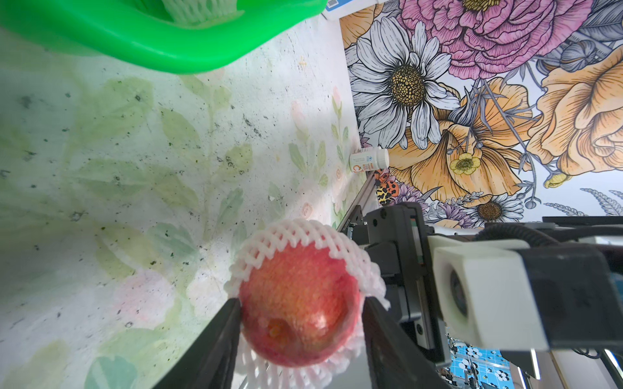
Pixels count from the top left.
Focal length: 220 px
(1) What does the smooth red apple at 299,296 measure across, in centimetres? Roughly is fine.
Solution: 5
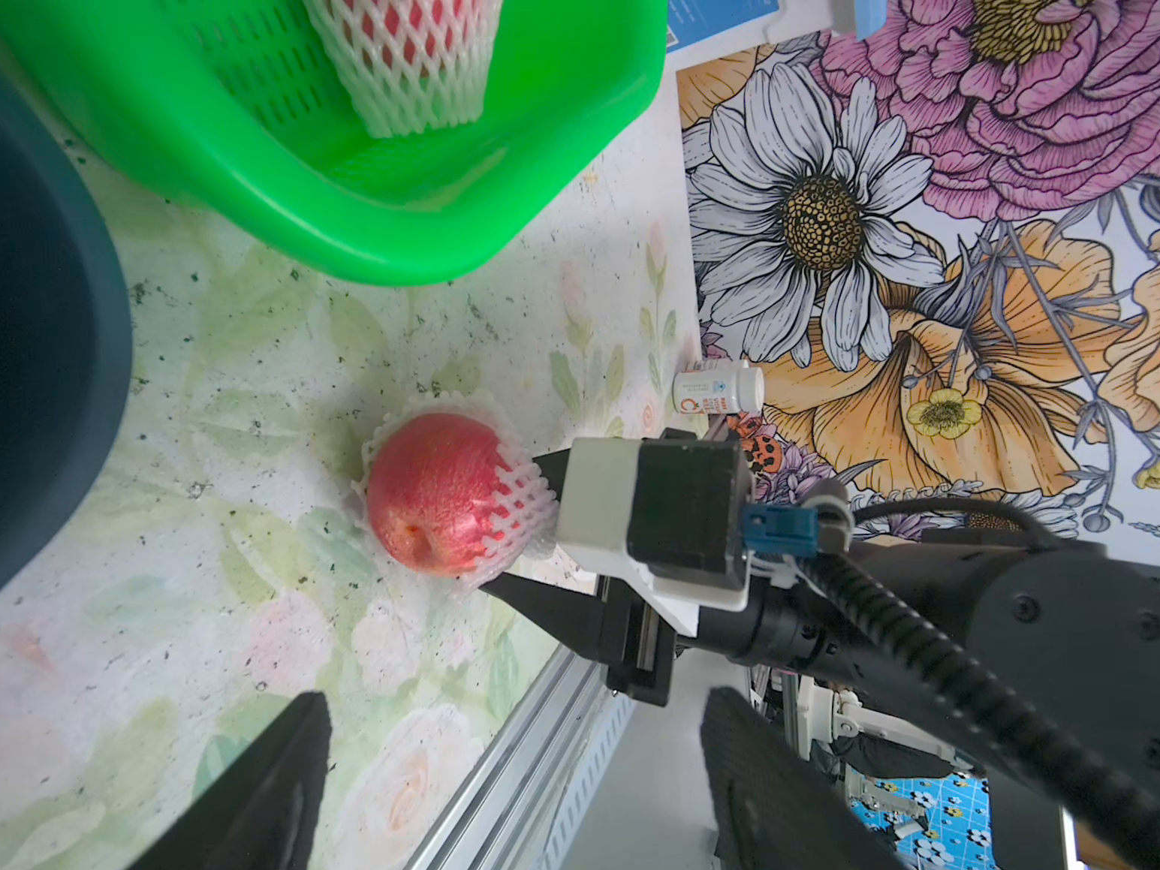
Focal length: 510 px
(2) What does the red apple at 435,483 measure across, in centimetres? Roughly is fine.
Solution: 5
